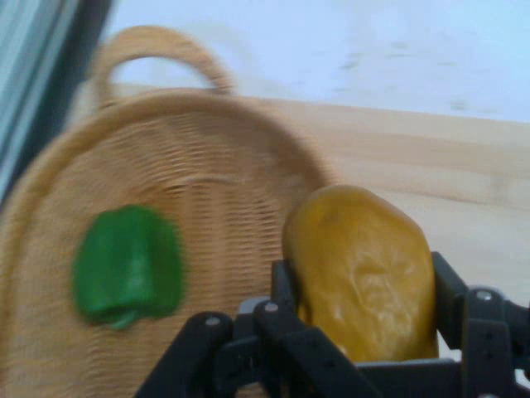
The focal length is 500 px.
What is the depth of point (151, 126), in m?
0.39
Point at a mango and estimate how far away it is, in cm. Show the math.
Position in the image: (364, 274)
Endpoints: (296, 277), (433, 269)
Size in the image = √((433 - 296)² + (277 - 269)²) = 137 px
Physical size ≈ 4.4 cm
Depth = focal length × physical size / size in the image = 500 × 4.4 / 137 = 16.1 cm
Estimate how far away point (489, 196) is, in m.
0.37
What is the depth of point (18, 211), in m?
0.37
